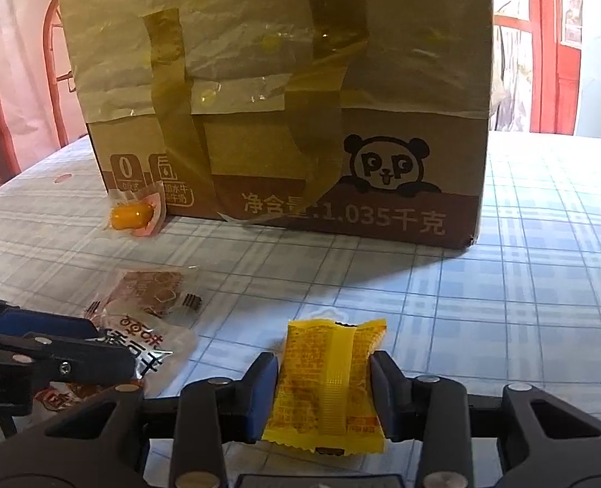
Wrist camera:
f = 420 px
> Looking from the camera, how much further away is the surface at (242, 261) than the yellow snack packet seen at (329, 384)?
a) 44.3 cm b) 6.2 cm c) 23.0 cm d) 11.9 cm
d
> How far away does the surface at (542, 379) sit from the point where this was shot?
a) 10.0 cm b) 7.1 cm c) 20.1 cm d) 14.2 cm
d
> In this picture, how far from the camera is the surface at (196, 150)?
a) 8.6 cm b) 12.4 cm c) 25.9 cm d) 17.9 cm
c
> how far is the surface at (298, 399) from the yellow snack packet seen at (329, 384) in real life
1.1 cm
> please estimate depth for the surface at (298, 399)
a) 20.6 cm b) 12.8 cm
b
